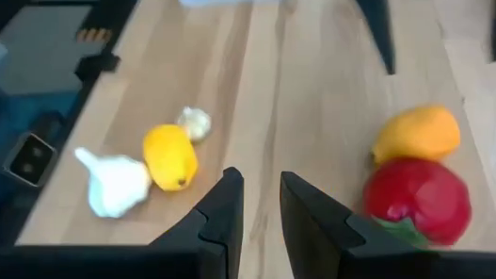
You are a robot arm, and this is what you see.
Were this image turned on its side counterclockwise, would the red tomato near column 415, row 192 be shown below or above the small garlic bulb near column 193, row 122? above
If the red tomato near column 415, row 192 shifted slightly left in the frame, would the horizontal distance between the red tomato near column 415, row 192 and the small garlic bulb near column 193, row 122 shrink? yes
